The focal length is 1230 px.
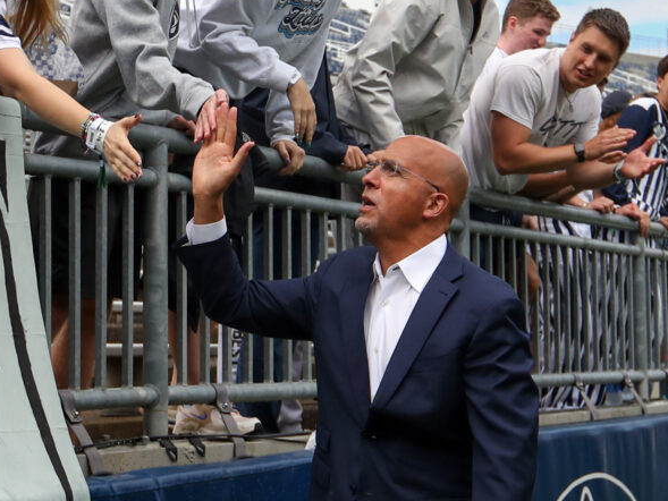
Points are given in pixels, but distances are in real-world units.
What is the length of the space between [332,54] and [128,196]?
26.7 m

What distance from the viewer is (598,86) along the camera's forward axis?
633 cm

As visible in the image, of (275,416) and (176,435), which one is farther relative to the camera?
(275,416)

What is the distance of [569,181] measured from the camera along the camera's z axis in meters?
5.87

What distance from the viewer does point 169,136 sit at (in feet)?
12.1

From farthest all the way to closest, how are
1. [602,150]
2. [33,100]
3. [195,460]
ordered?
[602,150], [195,460], [33,100]

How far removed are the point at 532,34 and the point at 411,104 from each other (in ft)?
5.74

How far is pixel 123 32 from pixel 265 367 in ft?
4.18

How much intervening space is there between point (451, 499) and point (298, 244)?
66.9 inches

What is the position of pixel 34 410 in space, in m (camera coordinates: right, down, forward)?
(-0.69, 0.37, 2.85)

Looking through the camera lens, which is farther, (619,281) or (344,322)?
(619,281)

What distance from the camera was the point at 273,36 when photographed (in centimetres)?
451

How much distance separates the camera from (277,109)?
4395 millimetres

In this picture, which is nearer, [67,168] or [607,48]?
[67,168]

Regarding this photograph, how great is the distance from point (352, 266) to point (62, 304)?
98 cm

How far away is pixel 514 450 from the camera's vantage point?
2919 mm

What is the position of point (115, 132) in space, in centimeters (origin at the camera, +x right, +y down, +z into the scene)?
(-52, -28, 295)

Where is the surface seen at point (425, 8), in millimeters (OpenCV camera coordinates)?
(374, -987, 5039)

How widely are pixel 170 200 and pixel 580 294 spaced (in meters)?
2.90

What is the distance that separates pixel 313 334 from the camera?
340 centimetres

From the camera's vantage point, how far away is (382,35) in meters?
5.00

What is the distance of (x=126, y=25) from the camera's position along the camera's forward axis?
357 cm

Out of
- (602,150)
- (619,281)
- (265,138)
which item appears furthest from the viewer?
(619,281)
